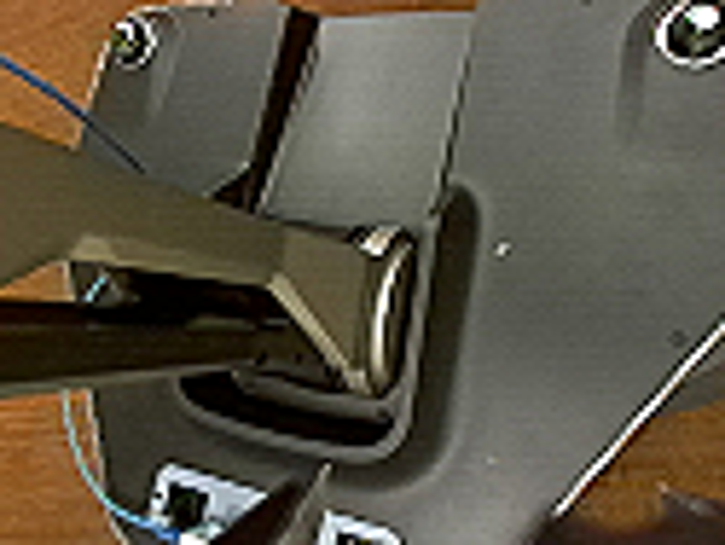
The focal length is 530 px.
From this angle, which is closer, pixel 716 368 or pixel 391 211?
pixel 716 368

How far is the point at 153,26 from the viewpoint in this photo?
0.577m

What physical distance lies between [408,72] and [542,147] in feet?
0.557

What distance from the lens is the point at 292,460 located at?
1.434 feet

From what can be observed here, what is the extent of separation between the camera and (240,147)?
511 mm

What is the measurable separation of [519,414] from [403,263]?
0.139m

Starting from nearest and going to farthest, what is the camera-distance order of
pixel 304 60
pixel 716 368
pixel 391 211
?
pixel 716 368 → pixel 391 211 → pixel 304 60

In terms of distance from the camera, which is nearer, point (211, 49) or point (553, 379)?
point (553, 379)

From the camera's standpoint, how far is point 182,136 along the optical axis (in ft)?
1.775

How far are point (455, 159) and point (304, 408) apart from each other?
250mm

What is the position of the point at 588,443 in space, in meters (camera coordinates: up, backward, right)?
(-0.119, -0.352, 0.157)

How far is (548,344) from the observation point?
0.375 meters

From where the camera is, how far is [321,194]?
0.496m

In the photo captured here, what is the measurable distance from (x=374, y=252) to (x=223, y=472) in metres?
0.258

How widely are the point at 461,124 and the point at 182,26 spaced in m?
0.336

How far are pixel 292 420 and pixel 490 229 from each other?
8.91 inches

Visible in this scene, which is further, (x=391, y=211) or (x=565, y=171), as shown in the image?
(x=391, y=211)

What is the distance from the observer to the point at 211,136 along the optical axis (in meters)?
0.528

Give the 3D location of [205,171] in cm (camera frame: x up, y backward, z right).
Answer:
(9.8, -52.0, -14.9)

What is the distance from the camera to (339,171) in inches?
19.65

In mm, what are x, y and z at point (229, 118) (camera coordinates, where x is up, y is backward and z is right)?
(150, -525, -128)

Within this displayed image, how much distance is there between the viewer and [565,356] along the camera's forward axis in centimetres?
37.0

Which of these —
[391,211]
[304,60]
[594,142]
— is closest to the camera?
[594,142]
